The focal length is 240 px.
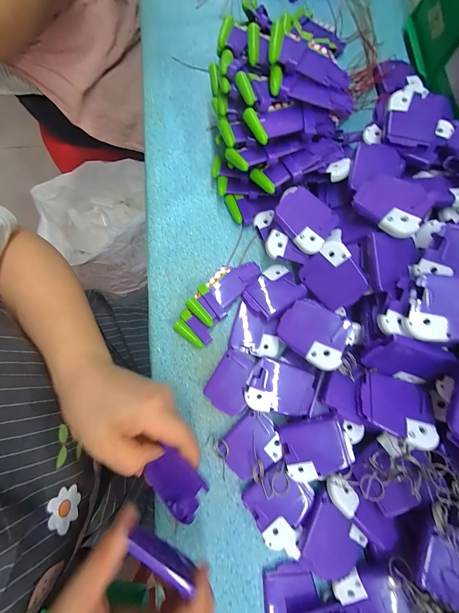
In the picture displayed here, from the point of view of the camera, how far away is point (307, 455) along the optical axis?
226 millimetres

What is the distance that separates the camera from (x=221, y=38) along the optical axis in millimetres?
256

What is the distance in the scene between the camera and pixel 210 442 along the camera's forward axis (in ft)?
0.834

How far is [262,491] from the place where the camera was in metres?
0.233

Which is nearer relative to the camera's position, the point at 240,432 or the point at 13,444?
the point at 13,444

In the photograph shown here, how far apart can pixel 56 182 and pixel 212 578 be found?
856 mm

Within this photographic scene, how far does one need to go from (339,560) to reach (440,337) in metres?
0.210

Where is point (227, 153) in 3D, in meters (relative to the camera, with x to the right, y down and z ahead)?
(-0.002, -0.163, 0.262)

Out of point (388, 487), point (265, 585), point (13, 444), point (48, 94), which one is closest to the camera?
point (13, 444)

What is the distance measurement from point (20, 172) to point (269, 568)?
1.717m

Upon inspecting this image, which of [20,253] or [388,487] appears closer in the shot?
[388,487]

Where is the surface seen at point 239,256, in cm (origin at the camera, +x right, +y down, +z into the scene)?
(1.2, -5.9, 29.3)

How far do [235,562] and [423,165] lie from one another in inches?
17.51

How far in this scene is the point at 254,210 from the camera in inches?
11.61

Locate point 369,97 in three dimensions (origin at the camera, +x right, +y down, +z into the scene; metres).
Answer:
(0.183, -0.272, 0.319)

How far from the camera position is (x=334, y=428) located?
219 millimetres

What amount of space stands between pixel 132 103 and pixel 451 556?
2.660 ft

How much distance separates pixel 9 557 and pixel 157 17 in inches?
24.31

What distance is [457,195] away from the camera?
22.7 centimetres

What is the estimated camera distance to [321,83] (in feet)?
0.811

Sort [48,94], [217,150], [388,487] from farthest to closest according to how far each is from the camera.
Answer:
[48,94]
[217,150]
[388,487]

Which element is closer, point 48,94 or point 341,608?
point 341,608

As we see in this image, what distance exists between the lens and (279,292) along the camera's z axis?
0.863 ft
